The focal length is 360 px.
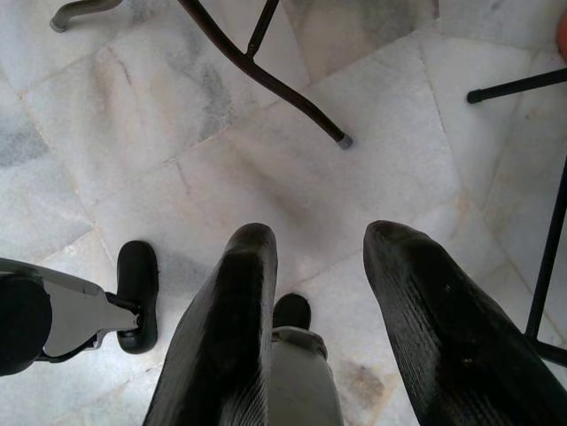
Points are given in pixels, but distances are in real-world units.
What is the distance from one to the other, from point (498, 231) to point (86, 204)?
0.77 m

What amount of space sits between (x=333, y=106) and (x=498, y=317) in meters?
0.66

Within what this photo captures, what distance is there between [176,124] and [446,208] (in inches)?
20.92

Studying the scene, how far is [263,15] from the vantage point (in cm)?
55.2

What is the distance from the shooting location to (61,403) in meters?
0.63

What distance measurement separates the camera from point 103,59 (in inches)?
27.76

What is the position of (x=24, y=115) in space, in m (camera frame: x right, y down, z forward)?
(-0.504, -0.183, 0.694)

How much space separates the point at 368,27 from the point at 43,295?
69.8 centimetres

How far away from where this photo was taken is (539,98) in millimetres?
684

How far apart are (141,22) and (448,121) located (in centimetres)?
63.4

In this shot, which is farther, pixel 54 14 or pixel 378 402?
pixel 54 14

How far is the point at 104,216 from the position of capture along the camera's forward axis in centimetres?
66.6

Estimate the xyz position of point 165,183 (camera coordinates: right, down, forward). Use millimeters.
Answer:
(-222, -50, 672)

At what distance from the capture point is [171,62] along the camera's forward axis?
70.1 centimetres

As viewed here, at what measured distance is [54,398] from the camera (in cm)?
63.2

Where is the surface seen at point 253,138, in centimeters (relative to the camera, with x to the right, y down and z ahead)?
(-5.6, -13.5, 68.0)

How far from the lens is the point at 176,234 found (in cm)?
66.0

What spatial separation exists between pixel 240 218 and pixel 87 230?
28.6cm

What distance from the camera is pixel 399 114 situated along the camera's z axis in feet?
2.24
